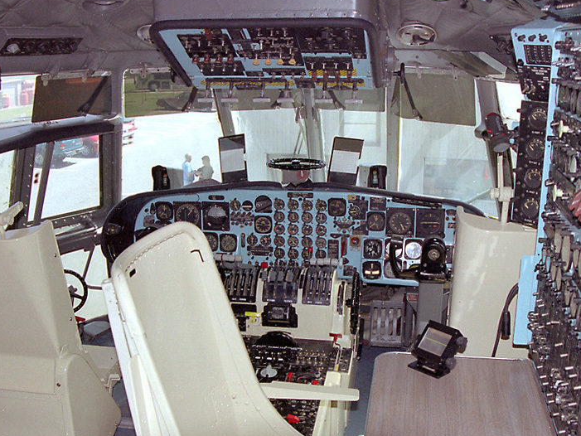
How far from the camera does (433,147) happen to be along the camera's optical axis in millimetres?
7235

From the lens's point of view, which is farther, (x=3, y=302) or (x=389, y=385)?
(x=3, y=302)

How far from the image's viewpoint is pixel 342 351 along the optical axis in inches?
156

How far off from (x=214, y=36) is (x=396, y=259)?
8.77 feet

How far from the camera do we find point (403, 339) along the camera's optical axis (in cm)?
505

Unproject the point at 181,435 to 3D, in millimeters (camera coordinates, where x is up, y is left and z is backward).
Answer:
(-643, 319, -1703)

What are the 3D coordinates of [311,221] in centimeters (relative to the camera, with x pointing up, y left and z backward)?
(-3, -19, -509)

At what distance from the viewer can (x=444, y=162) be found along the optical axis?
7346mm

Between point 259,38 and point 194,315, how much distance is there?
1.76 meters

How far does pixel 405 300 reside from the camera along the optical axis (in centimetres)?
513

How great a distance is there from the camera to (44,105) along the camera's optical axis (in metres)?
5.10

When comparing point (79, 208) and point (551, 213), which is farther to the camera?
point (79, 208)

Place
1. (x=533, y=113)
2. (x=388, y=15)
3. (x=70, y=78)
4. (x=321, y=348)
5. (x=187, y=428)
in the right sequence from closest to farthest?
(x=187, y=428) < (x=533, y=113) < (x=388, y=15) < (x=321, y=348) < (x=70, y=78)

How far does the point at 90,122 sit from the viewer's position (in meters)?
5.57

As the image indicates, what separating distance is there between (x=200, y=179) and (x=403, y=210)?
2303 mm

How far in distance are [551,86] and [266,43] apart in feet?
5.36

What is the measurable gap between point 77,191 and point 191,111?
1.37 metres

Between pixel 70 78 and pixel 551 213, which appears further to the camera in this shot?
pixel 70 78

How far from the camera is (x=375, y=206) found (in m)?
4.97

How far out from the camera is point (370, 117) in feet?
20.0

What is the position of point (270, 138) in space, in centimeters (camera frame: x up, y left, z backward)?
(88, 22, -639)

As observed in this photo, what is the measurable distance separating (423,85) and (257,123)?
1921 mm

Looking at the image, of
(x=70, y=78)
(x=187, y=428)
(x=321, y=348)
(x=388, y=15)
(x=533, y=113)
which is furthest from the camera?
(x=70, y=78)
